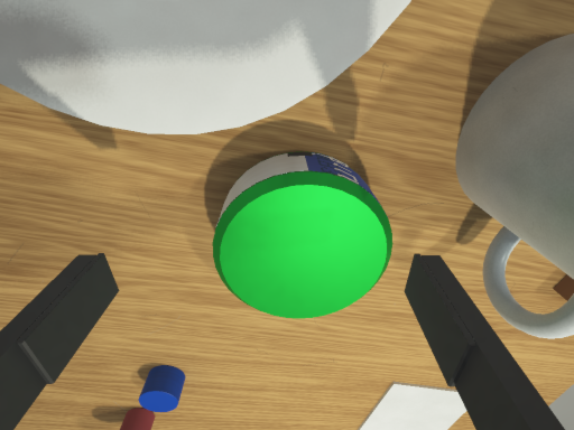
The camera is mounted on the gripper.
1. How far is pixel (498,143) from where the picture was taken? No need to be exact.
12 centimetres
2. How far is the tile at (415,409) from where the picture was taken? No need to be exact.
26 centimetres
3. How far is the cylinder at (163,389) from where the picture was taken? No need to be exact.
21 centimetres
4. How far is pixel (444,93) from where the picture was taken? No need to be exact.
13 centimetres
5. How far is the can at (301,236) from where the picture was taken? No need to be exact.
13 centimetres
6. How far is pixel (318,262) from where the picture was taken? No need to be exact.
14 centimetres
